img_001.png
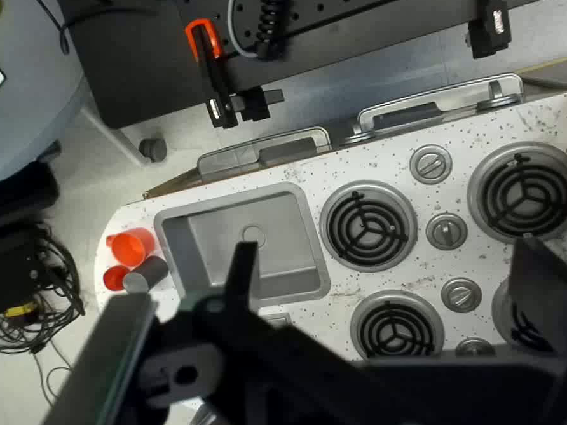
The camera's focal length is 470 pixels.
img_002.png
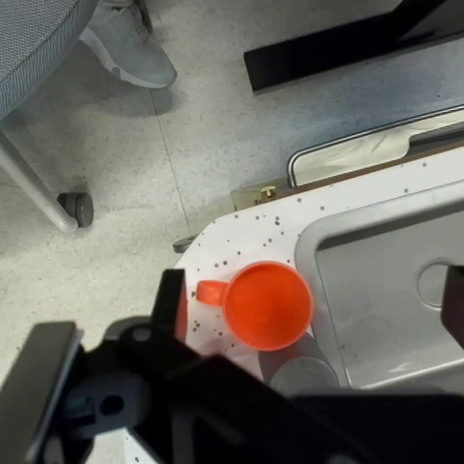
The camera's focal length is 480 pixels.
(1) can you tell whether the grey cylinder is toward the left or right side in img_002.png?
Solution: right
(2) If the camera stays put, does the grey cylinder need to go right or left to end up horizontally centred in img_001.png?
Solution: right
